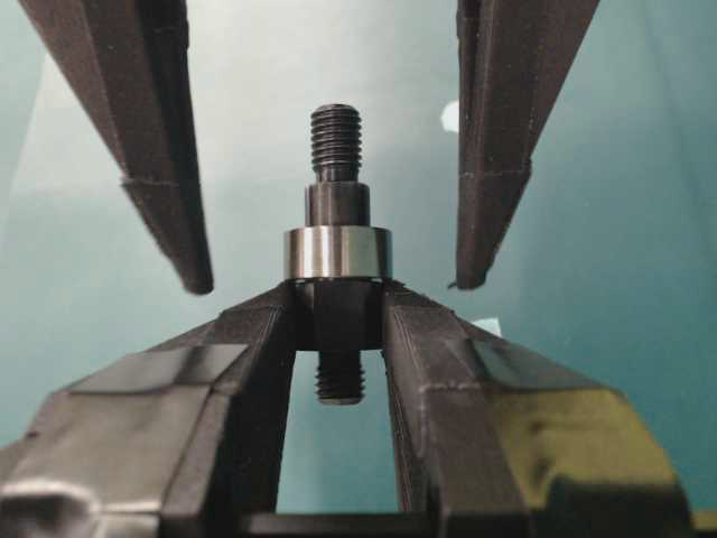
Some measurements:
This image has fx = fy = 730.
Camera-to-shaft at (337, 202) range? No need to be exact. Don't use digits. -> Sixteen centimetres
depth from camera for pixel (333, 142)
No need to be exact. Don't use digits. -> Sixteen centimetres
How far does the camera sit from pixel (249, 127)? No need to be exact. Don't use digits. -> Twenty-eight centimetres
how far is the shaft at (337, 202) from pixel (217, 260) in real life
No need to be exact. Don't use digits. -> Eleven centimetres
Let me know the depth of pixel (217, 260). No need to be exact. Don't use digits. -> Twenty-six centimetres
Work out how far pixel (59, 192) is from the camera's viewpoint. No need to be exact. Don't use digits. -> Twenty-eight centimetres
